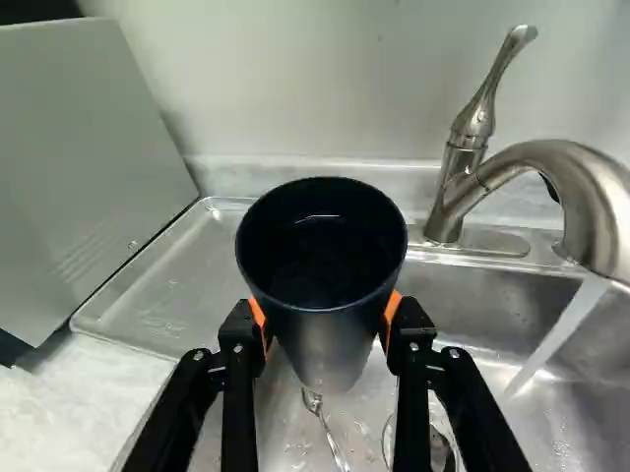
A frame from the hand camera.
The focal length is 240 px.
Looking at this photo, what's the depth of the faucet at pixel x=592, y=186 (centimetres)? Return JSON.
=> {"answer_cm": 13.5}
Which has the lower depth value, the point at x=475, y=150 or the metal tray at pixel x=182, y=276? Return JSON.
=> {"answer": "point at x=475, y=150"}
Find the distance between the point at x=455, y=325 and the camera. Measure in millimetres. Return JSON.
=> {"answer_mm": 430}
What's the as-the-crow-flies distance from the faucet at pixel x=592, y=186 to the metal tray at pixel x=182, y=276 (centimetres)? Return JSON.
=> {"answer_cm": 45.9}
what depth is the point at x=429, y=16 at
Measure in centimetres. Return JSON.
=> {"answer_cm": 29.5}
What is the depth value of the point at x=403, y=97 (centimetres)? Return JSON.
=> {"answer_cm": 36.2}
